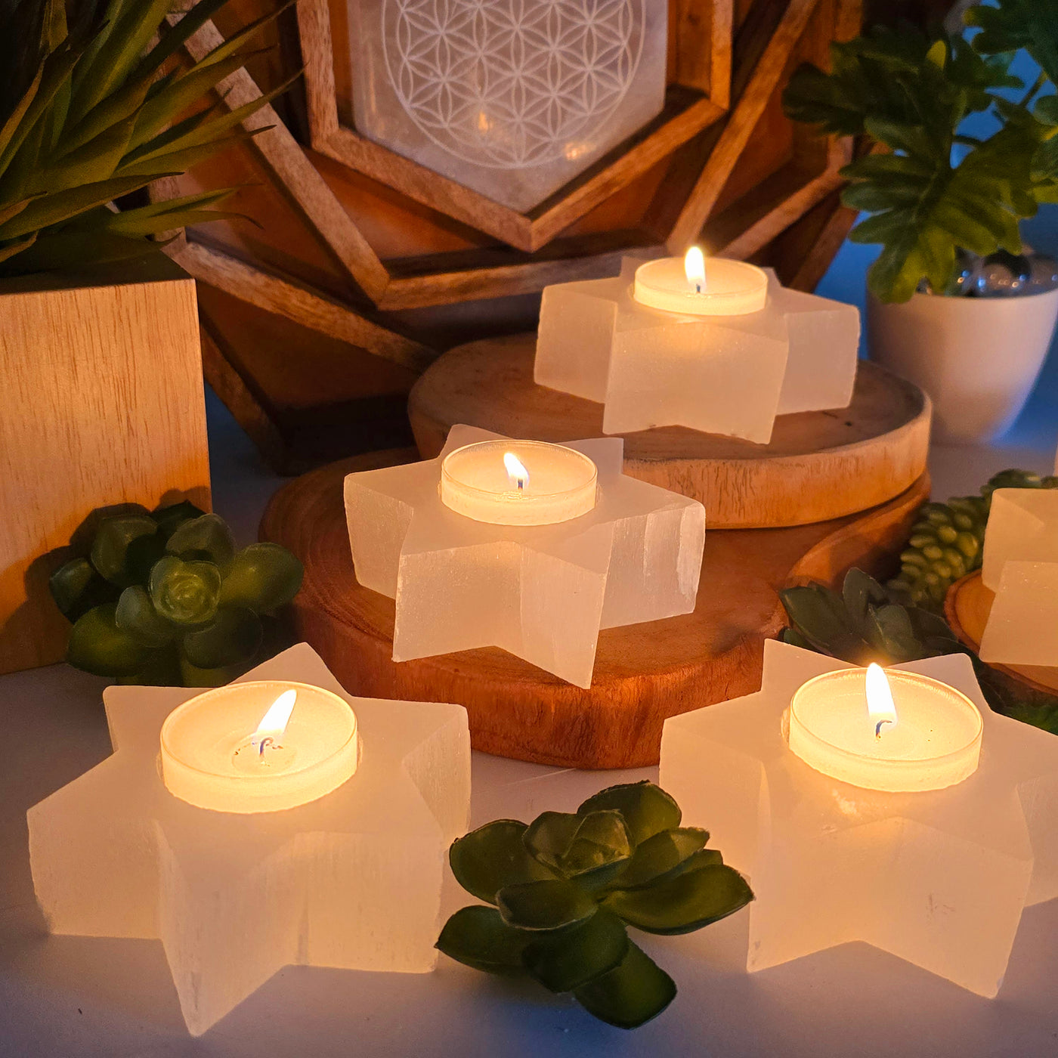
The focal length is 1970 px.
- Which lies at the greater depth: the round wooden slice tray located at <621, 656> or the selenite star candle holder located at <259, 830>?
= round wooden slice tray
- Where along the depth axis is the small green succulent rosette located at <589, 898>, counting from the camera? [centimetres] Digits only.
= 37.3
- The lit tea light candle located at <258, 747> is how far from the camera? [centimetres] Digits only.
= 38.6
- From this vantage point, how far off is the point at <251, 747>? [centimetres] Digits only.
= 38.8
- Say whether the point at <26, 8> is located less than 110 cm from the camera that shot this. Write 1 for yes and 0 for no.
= 1
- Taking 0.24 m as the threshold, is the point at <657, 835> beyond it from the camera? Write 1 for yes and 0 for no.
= 1
